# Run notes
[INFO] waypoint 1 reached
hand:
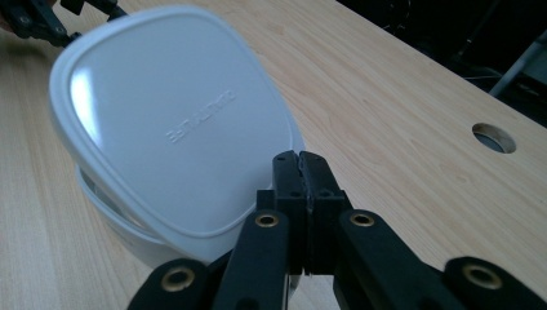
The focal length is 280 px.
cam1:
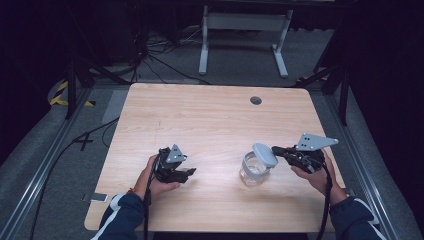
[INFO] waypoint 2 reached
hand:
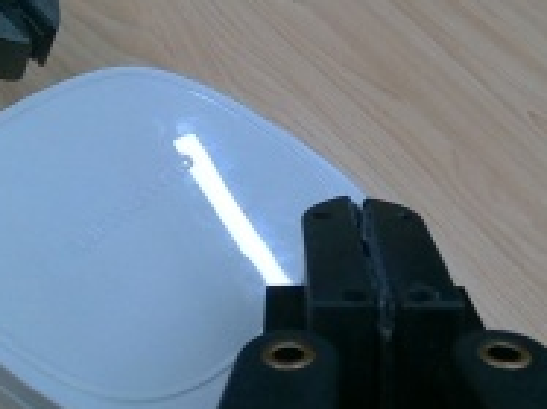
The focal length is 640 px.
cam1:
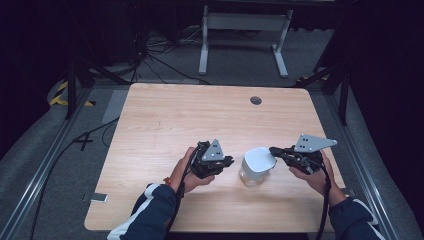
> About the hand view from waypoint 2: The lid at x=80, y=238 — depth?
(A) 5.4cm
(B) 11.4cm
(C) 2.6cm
(B) 11.4cm
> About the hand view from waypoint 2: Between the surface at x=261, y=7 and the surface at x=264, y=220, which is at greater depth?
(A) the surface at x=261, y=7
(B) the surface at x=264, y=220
(A) the surface at x=261, y=7
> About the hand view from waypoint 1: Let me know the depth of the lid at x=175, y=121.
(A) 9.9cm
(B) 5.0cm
(A) 9.9cm
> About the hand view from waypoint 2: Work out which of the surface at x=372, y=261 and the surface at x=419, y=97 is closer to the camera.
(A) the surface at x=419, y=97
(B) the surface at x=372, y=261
(B) the surface at x=372, y=261
